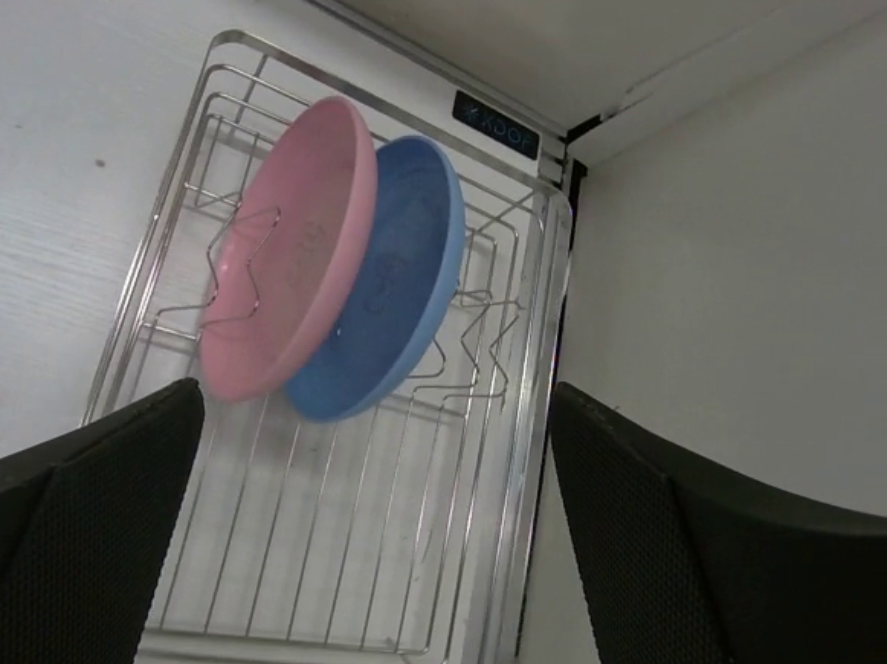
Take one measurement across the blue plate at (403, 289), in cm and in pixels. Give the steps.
Real size ≈ 16.6 cm
Edge pixels: (339, 419), (442, 153)
Apparent size = √((442 − 339)² + (419 − 153)²) = 285 px
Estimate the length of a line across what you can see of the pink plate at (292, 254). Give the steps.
Real size ≈ 18.1 cm
Edge pixels: (230, 399), (355, 107)
Apparent size = √((355 − 230)² + (399 − 107)²) = 318 px
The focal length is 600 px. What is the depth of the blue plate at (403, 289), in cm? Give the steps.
Distance from the camera = focal length × real size ÷ apparent size = 600 × 16.6 ÷ 285 = 34.9 cm
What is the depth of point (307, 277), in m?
0.345
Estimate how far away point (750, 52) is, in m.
0.515
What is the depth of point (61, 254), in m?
0.416
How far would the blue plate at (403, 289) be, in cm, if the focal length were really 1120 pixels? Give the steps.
Distance from the camera = focal length × real size ÷ apparent size = 1120 × 16.6 ÷ 285 = 65.2 cm
